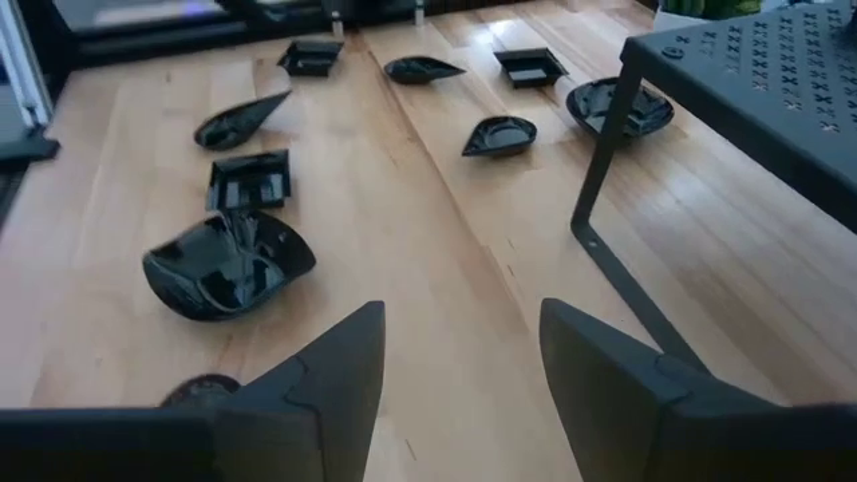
<question>Sliding the leaf-shaped plate at <228, 129> straight sideways out of the frame, which way is the longer trip, right or left?</question>
<answer>right</answer>
<question>Of the two sideways gaps around the leaf-shaped plate at <228, 129>, is the gap to the left border the smaller one?</question>
<answer>yes</answer>
